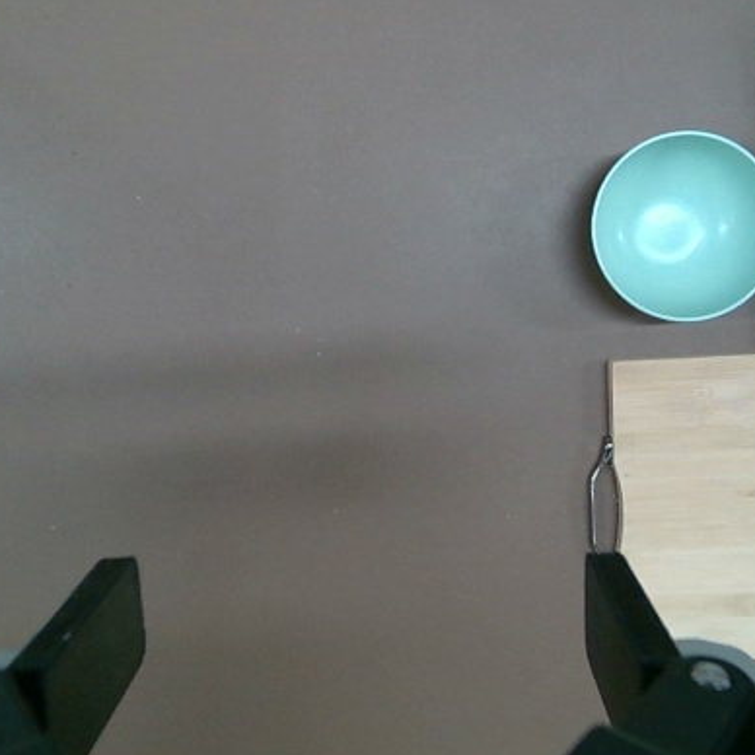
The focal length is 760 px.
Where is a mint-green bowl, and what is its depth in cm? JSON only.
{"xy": [685, 211], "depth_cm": 56.1}
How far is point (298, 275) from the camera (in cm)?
58.7
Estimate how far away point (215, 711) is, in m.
0.604
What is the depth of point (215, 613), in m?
0.601
